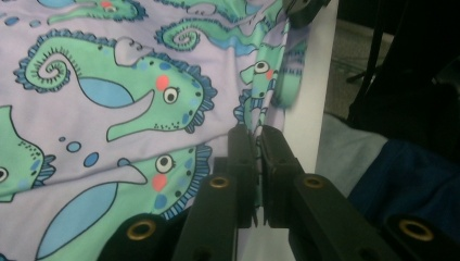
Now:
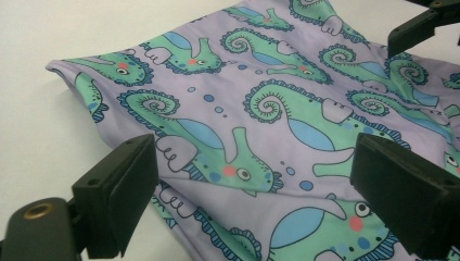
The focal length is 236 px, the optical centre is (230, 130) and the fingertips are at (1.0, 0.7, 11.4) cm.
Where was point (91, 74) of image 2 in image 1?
out of view
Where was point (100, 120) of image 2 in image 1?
out of view
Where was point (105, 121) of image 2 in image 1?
out of view
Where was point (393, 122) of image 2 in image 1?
[199, 55]
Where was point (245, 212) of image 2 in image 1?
out of view
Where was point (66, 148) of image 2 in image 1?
out of view
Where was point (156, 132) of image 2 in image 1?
out of view
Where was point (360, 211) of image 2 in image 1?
[163, 166]
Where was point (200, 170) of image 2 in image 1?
out of view
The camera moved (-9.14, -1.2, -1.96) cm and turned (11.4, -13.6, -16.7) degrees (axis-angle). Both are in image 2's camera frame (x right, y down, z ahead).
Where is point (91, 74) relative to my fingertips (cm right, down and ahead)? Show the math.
Same point in image 1: out of view, so can't triangulate
Estimated depth ≈ 16.4 cm
Right of the camera = (x − centre x) × depth / focal length = (91 − 230) × 16.4 / 236 = -9.7 cm
Down from the camera = (y − centre y) × depth / focal length = (74 − 130) × 16.4 / 236 = -3.9 cm
From the fingertips = (right, down, depth) − fingertips = (-9.7, -3.9, 16.4) − (1.0, 0.7, 11.4) = (-10.7, -4.6, 5.0) cm
Between the fingers? no
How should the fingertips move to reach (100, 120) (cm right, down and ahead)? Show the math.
Same point in image 1: out of view, so can't triangulate
Estimated depth ≈ 12.8 cm
Right of the camera = (x − centre x) × depth / focal length = (100 − 230) × 12.8 / 236 = -7.1 cm
Down from the camera = (y − centre y) × depth / focal length = (120 − 130) × 12.8 / 236 = -0.5 cm
From the fingertips = (right, down, depth) − fingertips = (-7.1, -0.5, 12.8) − (1.0, 0.7, 11.4) = (-8.1, -1.2, 1.4) cm
Between the fingers? no
